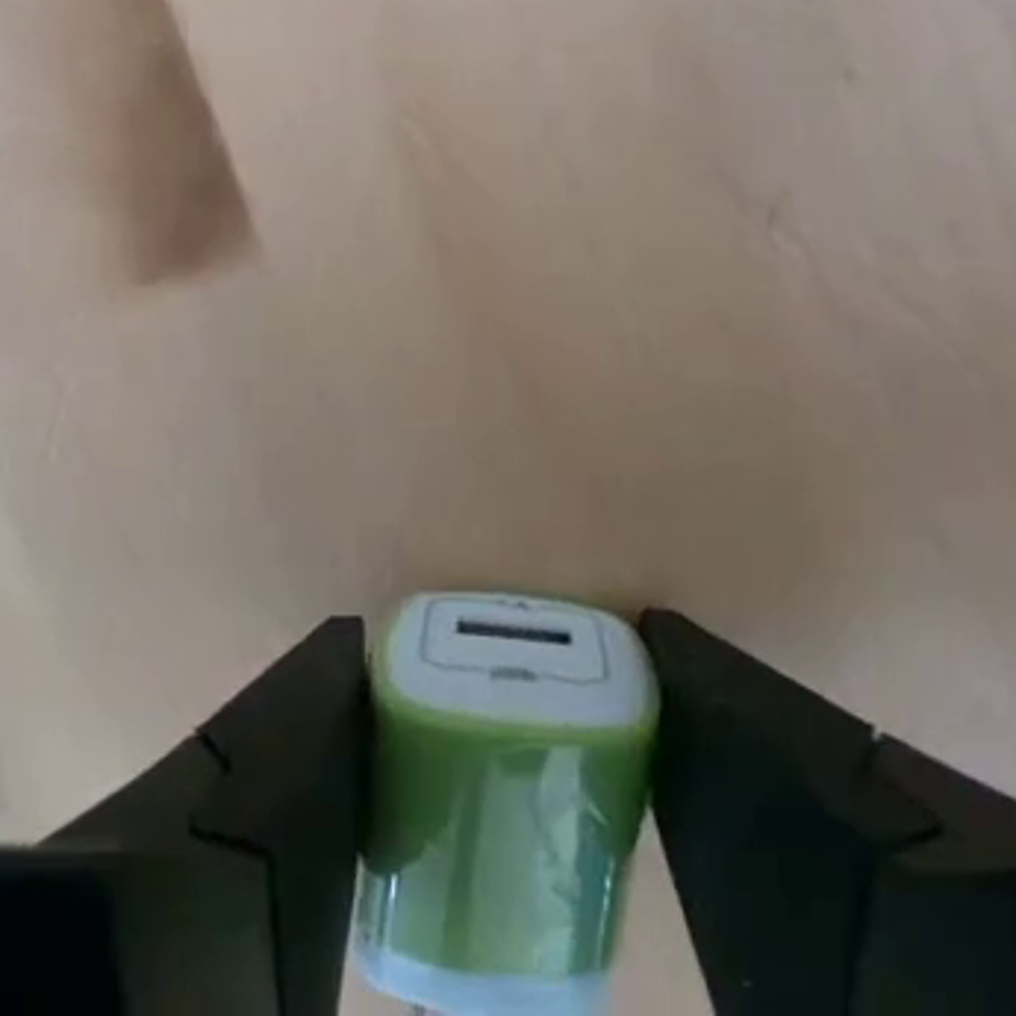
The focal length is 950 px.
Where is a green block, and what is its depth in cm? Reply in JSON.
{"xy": [508, 790], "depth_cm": 8.3}
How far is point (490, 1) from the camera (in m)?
0.085
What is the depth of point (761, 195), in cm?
8.7
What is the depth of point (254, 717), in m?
0.077
